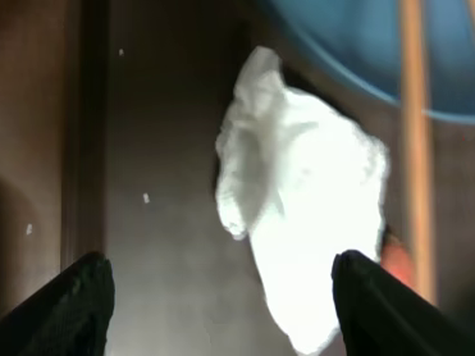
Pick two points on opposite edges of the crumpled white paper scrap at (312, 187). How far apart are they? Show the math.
Physical size ≈ 7.2 cm
Opposite edges: (229, 233), (385, 148)
Apparent size = √((385 - 229)² + (233 - 148)²) = 178 px
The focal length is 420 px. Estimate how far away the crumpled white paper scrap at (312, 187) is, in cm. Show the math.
Depth = focal length × physical size / apparent size = 420 × 7.2 / 178 = 17.0 cm
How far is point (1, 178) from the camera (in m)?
0.156
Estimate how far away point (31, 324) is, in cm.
6.2
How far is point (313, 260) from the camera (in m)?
0.159
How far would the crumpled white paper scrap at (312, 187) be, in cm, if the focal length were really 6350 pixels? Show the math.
Depth = focal length × physical size / apparent size = 6350 × 7.2 / 178 = 256.9 cm
